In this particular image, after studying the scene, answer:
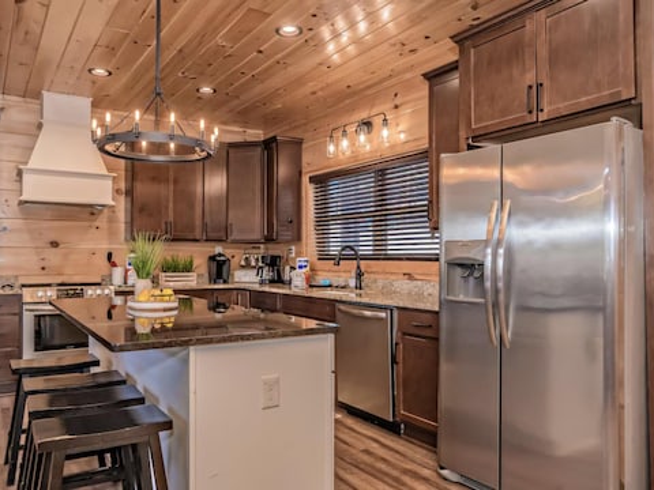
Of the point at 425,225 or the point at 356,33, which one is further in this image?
the point at 425,225

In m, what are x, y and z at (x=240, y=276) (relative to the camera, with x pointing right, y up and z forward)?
(-0.91, -0.33, 5.64)

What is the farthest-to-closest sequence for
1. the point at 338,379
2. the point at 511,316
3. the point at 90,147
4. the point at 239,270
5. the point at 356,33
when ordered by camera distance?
the point at 239,270 > the point at 90,147 > the point at 338,379 > the point at 356,33 > the point at 511,316

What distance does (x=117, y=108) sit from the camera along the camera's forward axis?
510 centimetres

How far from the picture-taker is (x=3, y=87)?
4463 millimetres

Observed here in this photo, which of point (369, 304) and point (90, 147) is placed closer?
point (369, 304)

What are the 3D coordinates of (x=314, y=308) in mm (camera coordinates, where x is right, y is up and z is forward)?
(-103, -488, 4197)

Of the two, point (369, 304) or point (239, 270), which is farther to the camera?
point (239, 270)

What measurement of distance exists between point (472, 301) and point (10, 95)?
435 cm

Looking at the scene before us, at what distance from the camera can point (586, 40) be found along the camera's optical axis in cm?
251

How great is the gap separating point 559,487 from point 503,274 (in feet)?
3.02

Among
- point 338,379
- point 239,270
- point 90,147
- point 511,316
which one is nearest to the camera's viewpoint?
point 511,316

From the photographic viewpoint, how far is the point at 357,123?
4838 mm

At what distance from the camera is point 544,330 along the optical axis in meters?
2.40

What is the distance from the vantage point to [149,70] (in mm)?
4055

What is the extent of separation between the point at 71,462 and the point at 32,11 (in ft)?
8.47

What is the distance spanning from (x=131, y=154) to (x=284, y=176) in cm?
262

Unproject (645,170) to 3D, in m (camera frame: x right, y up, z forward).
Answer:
(1.31, 0.31, 2.33)

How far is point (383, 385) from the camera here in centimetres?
359

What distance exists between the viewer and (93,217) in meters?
5.15

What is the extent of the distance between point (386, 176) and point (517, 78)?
1808 mm

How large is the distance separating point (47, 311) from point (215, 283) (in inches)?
66.6

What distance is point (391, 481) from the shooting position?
284cm
